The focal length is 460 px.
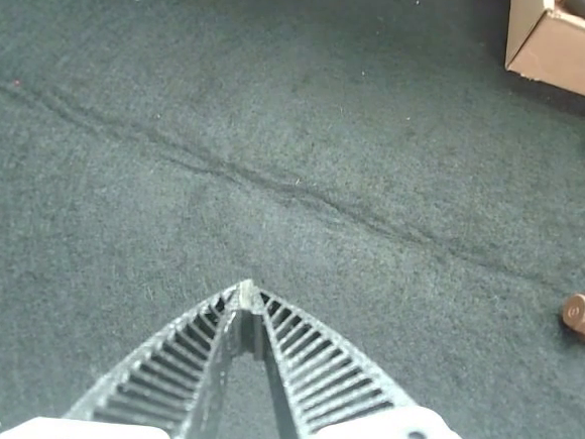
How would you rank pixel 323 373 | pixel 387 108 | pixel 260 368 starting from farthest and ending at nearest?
pixel 387 108 > pixel 260 368 > pixel 323 373

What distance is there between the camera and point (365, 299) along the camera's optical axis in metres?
0.191

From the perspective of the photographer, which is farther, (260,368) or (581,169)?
(581,169)

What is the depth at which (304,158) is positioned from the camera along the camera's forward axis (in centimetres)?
21.8

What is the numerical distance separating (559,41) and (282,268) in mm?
196

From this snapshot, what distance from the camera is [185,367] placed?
0.094 meters

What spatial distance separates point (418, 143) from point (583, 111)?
112mm

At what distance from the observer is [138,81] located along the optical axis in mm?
223

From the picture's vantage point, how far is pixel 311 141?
0.734 feet

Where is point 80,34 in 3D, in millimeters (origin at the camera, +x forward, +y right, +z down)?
(230, -107, -93)

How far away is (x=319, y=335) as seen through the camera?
0.107m

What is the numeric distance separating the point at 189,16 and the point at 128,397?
0.718 ft

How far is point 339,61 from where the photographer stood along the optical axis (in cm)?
25.3

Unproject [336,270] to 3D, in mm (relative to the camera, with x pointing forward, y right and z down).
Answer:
(194, 19, 22)

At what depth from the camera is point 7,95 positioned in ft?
0.678

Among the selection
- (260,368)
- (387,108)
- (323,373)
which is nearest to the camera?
(323,373)

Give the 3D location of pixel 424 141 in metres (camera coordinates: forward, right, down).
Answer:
(0.236, 0.068, -0.040)

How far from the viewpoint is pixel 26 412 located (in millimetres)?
152

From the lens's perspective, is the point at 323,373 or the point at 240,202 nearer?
the point at 323,373

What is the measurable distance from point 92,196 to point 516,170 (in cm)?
20.5

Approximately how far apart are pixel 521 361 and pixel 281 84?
0.556 ft

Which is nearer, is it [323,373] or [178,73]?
[323,373]
